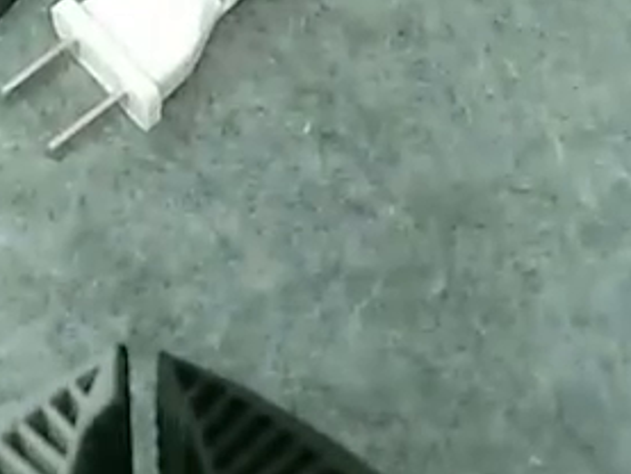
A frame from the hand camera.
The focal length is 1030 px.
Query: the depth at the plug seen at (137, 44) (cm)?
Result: ~16.3 cm
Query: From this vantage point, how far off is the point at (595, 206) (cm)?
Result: ~18.2 cm
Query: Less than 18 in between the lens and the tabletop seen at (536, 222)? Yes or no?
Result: yes
